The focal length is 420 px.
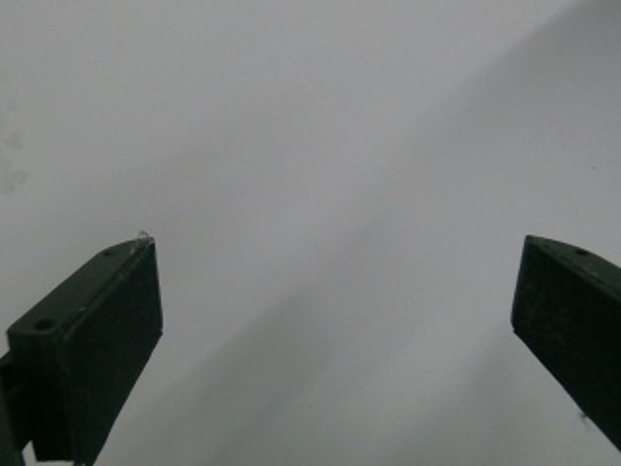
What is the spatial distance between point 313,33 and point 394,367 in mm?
173

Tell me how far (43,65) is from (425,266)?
8.27 inches

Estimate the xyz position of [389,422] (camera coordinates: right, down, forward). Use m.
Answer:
(0.025, 0.060, 0.135)

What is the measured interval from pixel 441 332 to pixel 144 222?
0.396 feet

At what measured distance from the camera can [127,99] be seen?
19.8 centimetres

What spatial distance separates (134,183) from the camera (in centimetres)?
17.6

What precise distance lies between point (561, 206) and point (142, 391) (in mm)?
175

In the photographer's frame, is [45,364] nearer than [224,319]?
Yes

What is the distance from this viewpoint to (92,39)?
218 mm

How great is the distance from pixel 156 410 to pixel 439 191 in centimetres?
13.6

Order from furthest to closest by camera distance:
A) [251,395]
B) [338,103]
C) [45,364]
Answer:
[338,103] > [251,395] > [45,364]

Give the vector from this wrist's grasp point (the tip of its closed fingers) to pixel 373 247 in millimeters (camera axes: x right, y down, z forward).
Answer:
(20, -2, 51)

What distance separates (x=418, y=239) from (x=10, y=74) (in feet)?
0.70

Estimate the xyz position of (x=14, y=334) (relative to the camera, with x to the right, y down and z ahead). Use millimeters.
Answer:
(-45, 15, 62)

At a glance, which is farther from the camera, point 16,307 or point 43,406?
point 16,307

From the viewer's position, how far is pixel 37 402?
0.06 meters

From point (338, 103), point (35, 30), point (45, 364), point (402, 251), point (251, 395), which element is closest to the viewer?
point (45, 364)

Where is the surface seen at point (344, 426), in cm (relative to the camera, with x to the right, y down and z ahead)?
(1.1, 6.1, 13.4)

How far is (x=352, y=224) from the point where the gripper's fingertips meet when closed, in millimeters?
58

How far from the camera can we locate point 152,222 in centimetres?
16.8

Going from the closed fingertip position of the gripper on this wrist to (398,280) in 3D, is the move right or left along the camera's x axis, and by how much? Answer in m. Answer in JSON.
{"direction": "right", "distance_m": 0.028}

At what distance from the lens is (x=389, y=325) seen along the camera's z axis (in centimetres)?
15.0

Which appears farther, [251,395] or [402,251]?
[402,251]

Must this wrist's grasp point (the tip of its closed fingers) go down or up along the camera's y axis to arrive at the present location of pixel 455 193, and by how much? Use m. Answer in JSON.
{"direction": "up", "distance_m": 0.024}

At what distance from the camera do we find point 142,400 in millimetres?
136

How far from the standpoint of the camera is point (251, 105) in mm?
198

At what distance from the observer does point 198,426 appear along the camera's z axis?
133mm
